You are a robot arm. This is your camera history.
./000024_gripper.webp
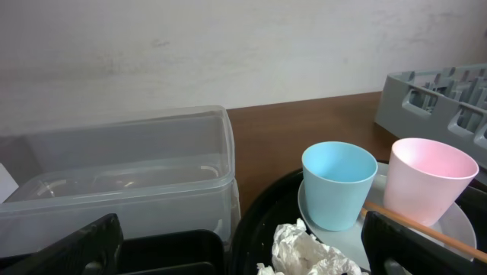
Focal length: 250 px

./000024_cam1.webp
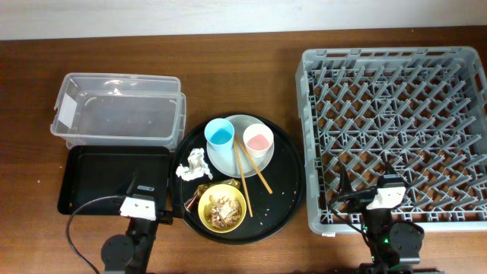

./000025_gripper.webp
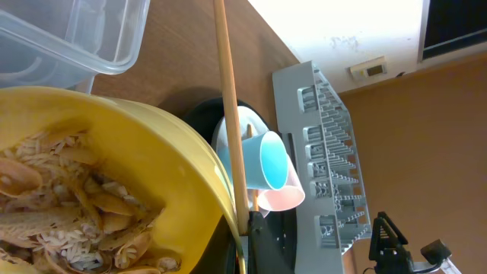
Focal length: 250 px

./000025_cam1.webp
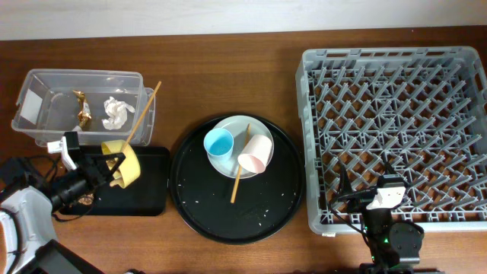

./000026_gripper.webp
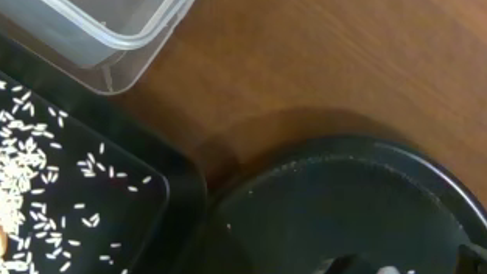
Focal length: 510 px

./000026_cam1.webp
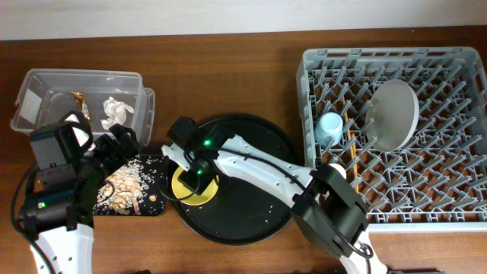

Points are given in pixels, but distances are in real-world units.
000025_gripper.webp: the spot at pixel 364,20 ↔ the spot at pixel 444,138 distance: 0.57 m.
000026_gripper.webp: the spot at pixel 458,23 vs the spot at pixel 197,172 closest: The spot at pixel 197,172.
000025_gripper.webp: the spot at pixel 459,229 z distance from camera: 0.83 m.
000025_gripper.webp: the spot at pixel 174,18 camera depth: 0.35 m.
